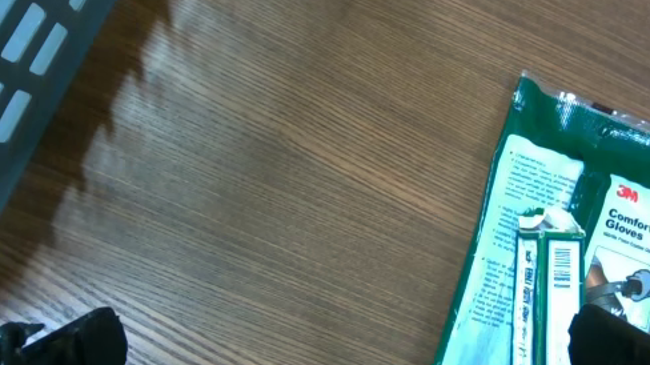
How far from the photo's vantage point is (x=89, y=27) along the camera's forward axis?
24.3 centimetres

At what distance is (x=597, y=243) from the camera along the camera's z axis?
0.26 metres

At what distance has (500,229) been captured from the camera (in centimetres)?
25.8

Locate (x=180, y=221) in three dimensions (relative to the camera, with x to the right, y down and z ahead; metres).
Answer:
(-0.085, 0.023, 0.261)

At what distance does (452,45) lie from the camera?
0.28 m

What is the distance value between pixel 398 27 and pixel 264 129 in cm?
10.8

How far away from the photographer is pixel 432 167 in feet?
0.89

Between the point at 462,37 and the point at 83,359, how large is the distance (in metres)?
0.27

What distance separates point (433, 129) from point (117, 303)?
216 mm

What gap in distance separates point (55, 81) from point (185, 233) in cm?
10.5

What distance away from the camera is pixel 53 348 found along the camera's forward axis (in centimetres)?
7.6

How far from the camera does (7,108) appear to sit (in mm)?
202

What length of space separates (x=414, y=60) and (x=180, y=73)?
146 mm

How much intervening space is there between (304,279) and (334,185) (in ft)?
0.19

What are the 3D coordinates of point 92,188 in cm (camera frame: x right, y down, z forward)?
(-13.5, 0.3, 26.0)

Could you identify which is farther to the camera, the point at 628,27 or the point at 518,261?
the point at 628,27

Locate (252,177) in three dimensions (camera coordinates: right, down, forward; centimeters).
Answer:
(-4.3, -0.3, 26.4)

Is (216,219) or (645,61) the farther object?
(645,61)

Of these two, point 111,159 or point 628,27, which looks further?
point 628,27

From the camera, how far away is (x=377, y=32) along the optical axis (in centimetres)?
27.4

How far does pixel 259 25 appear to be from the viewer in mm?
270
